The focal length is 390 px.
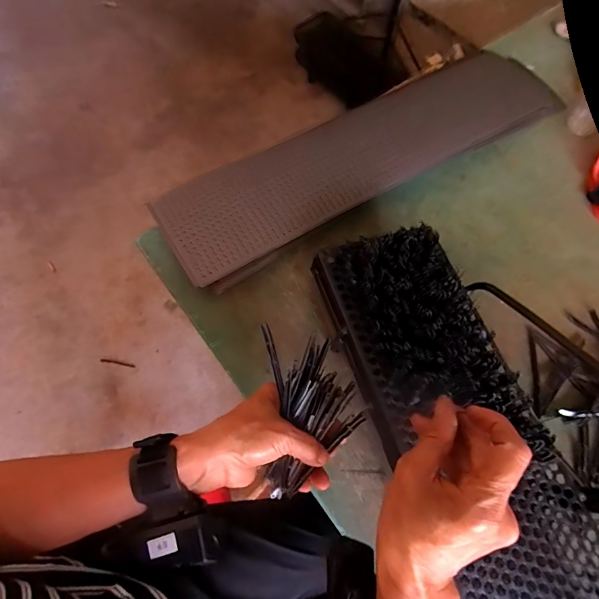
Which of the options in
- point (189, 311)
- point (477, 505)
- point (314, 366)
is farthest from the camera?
point (189, 311)

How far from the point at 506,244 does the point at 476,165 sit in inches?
5.47

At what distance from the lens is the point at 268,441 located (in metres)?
0.30

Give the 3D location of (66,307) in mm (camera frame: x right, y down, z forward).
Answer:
(-642, 21, 1072)

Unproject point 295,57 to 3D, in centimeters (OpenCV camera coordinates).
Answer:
(-1.4, -89.5, 144.0)

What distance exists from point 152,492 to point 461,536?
0.687ft

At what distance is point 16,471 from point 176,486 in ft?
0.40

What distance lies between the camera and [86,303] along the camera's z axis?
107.6 cm

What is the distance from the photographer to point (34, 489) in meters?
0.28

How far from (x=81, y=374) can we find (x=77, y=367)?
21mm

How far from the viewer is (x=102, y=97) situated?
4.581 ft

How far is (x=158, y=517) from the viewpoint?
0.961 feet

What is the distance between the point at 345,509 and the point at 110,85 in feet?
5.06

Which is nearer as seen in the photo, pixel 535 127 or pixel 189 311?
pixel 189 311

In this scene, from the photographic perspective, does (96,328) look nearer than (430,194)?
No

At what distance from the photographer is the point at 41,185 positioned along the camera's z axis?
1.22 meters

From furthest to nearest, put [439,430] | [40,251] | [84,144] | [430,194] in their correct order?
[84,144] → [40,251] → [430,194] → [439,430]

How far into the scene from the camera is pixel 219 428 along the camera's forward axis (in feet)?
0.98

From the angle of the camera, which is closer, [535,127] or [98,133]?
[535,127]

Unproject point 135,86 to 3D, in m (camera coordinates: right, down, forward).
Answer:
(-0.597, -0.773, 1.414)

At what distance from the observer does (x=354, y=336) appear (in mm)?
393

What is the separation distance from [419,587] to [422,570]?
0.035 ft

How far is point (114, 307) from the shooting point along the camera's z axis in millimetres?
1073
